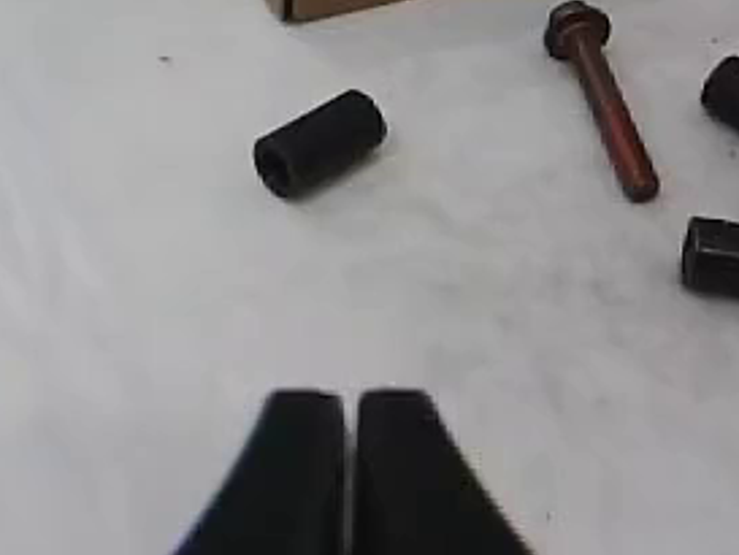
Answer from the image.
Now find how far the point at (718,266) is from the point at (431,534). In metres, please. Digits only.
0.253
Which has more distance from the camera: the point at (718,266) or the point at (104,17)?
point at (104,17)
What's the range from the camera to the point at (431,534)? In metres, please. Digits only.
0.092
